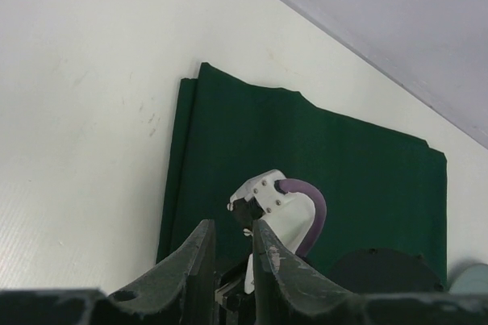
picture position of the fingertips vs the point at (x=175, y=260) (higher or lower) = Higher
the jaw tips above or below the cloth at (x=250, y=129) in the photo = Below
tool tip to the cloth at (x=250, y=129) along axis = 9.6 in
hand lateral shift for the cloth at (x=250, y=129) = Right by 0.8 in
